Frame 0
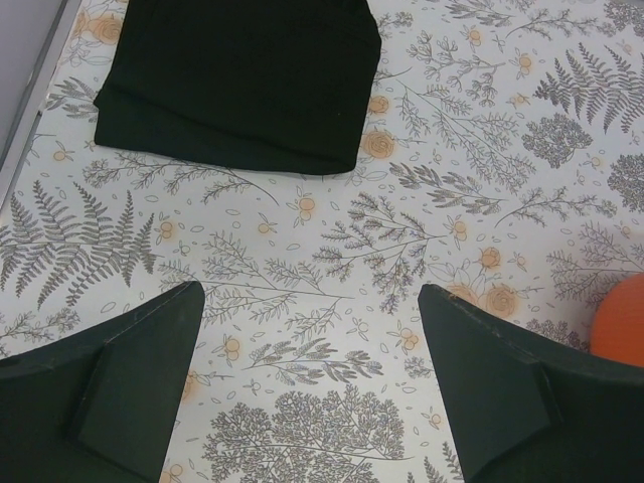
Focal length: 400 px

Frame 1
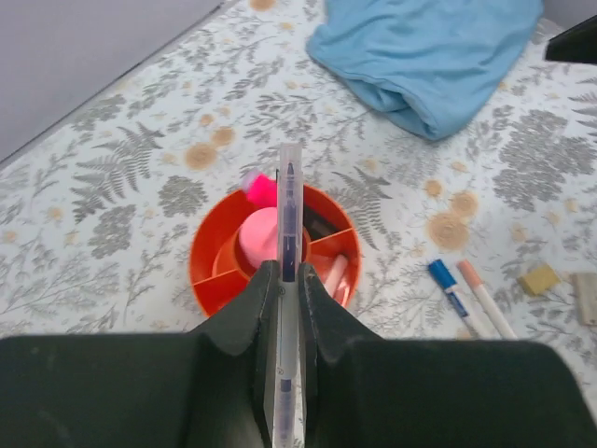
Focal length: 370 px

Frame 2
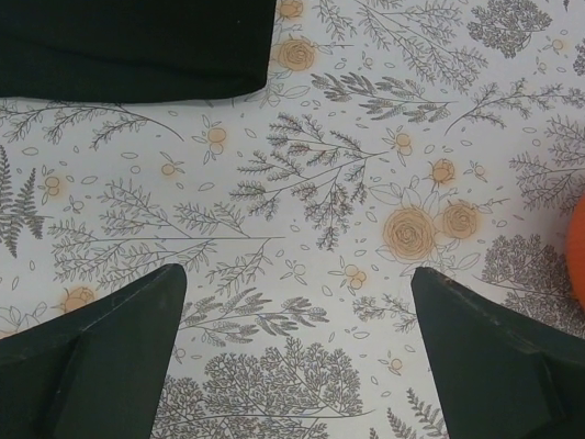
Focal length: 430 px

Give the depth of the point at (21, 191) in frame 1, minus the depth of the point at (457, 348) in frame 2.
0.36 m

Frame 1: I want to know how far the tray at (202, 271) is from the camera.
0.34 m

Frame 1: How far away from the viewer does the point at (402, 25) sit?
0.49 m

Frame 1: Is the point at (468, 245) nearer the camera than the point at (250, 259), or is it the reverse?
the point at (250, 259)

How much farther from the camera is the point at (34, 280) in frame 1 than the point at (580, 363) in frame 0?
0.34 m

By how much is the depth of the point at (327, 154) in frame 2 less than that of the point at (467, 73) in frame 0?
0.07 m

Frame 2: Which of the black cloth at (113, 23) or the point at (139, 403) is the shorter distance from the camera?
the point at (139, 403)

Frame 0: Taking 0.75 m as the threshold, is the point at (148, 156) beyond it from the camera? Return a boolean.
false

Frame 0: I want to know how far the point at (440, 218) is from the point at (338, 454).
0.21 m

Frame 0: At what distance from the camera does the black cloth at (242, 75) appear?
0.33 m

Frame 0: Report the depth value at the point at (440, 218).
0.35 m

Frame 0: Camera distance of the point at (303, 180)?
0.34 m

